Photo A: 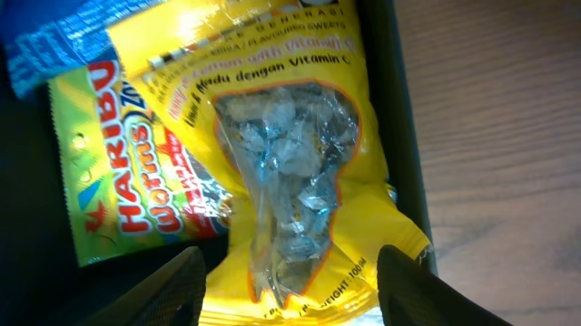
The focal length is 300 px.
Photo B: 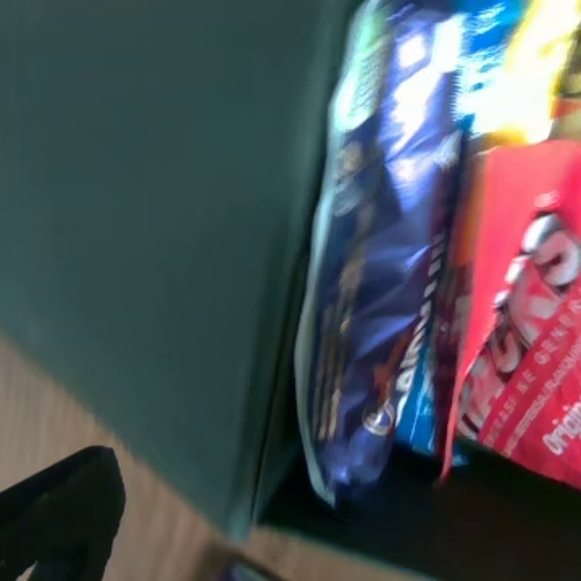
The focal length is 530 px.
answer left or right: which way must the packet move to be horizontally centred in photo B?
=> Left
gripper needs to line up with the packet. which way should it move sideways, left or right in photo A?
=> Left
